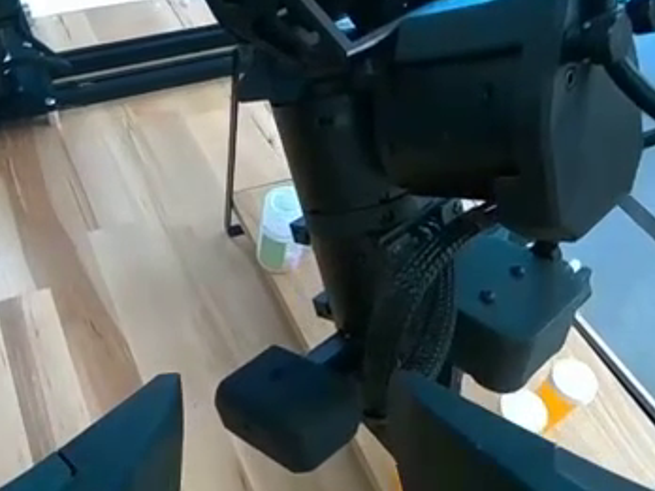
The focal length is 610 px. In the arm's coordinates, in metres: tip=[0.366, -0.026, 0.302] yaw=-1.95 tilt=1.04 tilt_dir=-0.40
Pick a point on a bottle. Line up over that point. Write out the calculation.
Bottle: pixel (277, 253)
Going straight down, the gripper lands: below the image
Gap right in the image ≈ 0.026 m
Gap up in the image ≈ 0.249 m
Image right, in the arm's axes = (cos(yaw), sin(yaw)) = (cos(-1.95), sin(-1.95)) = (-0.370, -0.929)
Image up, in the arm's axes = (-sin(yaw), cos(yaw)) = (0.929, -0.370)
Move = gap right × image right + gap up × image up = 0.026 × (-0.370, -0.929) + 0.249 × (0.929, -0.370) = (0.222, -0.116) m
New position = tip + move = (0.366, -0.026) + (0.222, -0.116) = (0.588, -0.142) m
Length of the move = √(0.222² + (-0.116)²) = 0.250 m
Already lined up (within 0.02 m)? 0.250 ≥ 0.02, so no
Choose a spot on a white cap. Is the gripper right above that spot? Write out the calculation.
White cap: pixel (575, 382)
Going straight down, the gripper lands: below the image
Gap right in the image ≈ 0.193 m
Gap up in the image ≈ 0.127 m
Image right, in the arm's axes = (cos(yaw), sin(yaw)) = (cos(-1.95), sin(-1.95)) = (-0.370, -0.929)
Image up, in the arm's axes = (-sin(yaw), cos(yaw)) = (0.929, -0.370)
Move = gap right × image right + gap up × image up = 0.193 × (-0.370, -0.929) + 0.127 × (0.929, -0.370) = (0.047, -0.226) m
New position = tip + move = (0.366, -0.026) + (0.047, -0.226) = (0.413, -0.252) m
Length of the move = √(0.047² + (-0.226)²) = 0.231 m
Lined up (within 0.02 m)? 0.231 ≥ 0.02, so no
